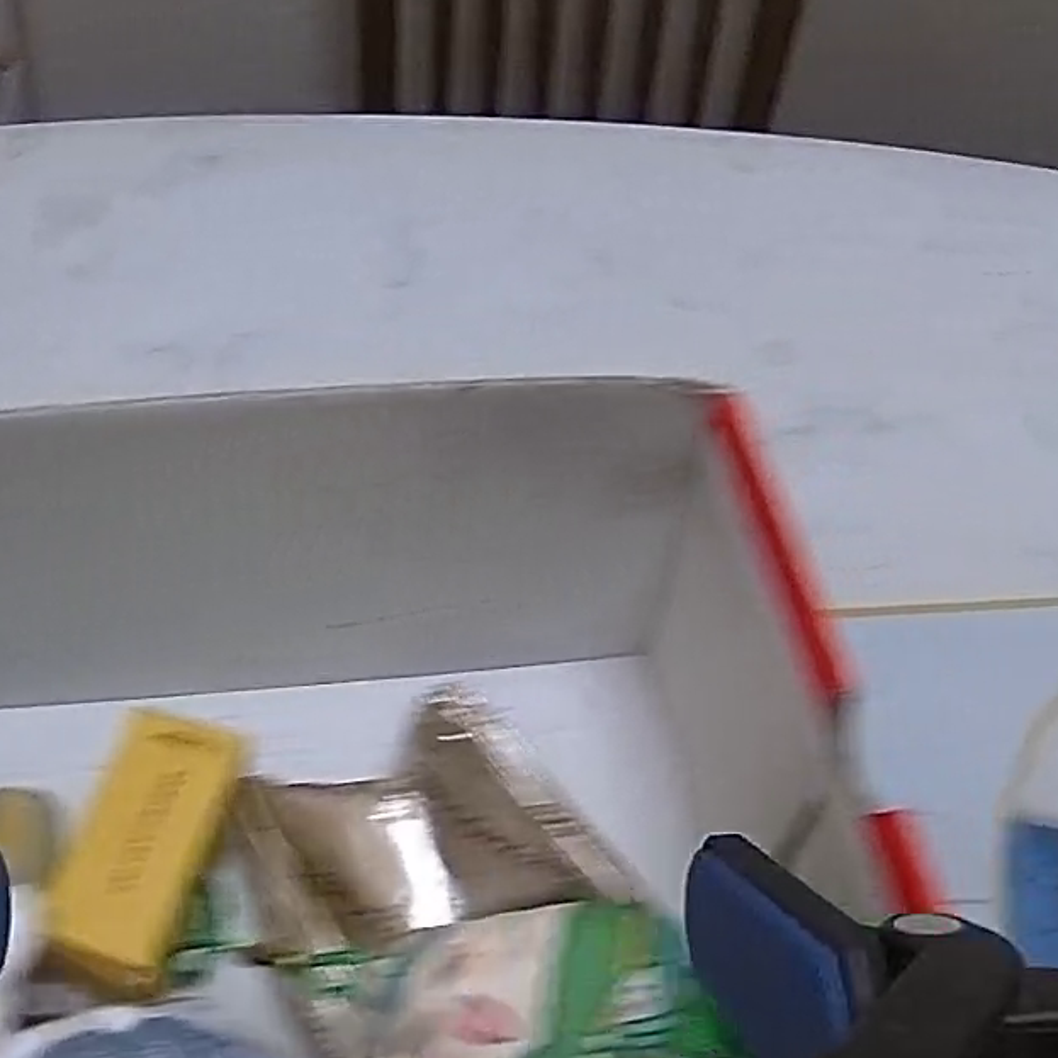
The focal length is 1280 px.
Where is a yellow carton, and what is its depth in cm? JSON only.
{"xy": [112, 909], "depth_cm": 29.0}
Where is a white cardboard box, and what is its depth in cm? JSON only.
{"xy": [274, 564], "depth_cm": 33.6}
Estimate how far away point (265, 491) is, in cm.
31.8
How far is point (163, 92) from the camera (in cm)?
124.1
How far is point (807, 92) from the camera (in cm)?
128.3
